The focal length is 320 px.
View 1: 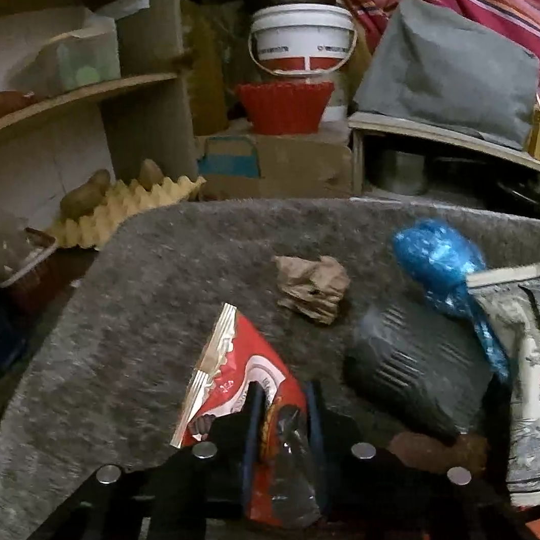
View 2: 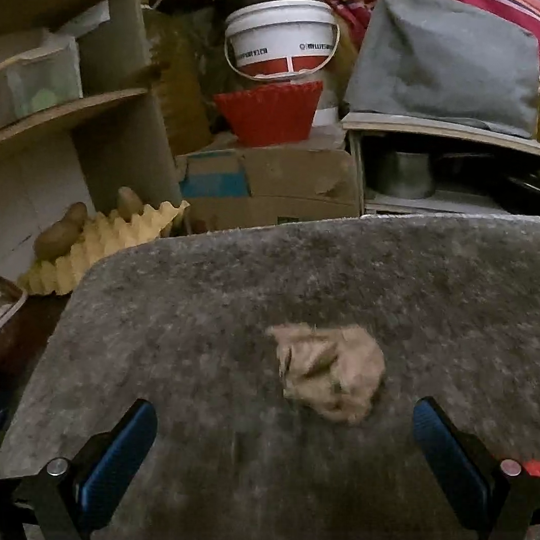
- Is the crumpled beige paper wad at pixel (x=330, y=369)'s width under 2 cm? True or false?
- false
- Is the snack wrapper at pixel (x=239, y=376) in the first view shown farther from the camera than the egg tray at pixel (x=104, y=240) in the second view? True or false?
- false
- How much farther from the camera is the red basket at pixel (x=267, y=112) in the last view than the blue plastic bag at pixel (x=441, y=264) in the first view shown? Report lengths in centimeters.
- 36.0 cm
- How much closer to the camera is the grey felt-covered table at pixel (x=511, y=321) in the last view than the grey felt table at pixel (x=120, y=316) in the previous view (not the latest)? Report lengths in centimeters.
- 6.2 cm
